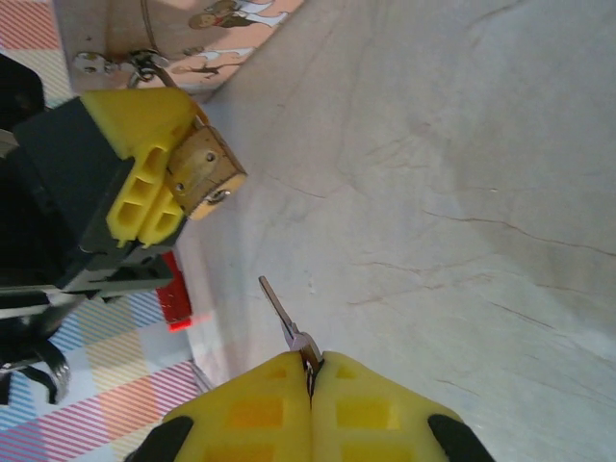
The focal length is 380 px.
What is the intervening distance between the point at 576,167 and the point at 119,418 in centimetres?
77.6

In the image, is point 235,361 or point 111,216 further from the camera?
point 235,361

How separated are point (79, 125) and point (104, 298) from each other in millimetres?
82

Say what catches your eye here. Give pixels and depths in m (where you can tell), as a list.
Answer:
- thin grey key [279,306]
- small brass padlock [205,173]: 0.151 m

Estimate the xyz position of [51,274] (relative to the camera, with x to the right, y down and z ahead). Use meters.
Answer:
(-0.097, 0.016, 0.144)

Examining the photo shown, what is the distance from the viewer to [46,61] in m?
0.664

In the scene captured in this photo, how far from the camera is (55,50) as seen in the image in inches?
26.45

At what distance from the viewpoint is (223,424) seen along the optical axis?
6.3 cm

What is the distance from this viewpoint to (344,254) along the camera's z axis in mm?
168

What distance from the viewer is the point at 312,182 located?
0.177m

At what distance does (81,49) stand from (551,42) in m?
0.165

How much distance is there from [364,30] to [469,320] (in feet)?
0.326

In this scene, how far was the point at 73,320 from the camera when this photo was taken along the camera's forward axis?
643mm

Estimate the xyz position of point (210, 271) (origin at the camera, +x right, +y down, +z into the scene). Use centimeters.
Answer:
(-9.7, 4.1, 39.5)

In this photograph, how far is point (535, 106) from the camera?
8.4 cm

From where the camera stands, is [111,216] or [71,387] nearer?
[111,216]

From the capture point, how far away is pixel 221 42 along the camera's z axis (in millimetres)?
177

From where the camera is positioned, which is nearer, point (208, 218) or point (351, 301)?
point (351, 301)
